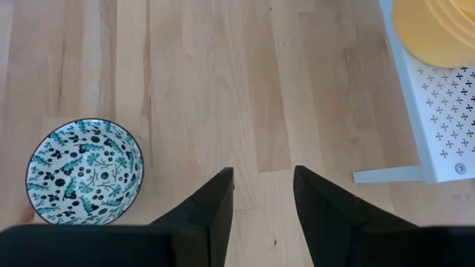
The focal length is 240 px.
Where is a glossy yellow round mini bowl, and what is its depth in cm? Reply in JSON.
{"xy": [441, 48], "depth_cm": 19.2}
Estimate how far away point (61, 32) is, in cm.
34.0
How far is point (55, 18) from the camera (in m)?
0.344
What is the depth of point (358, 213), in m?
0.064
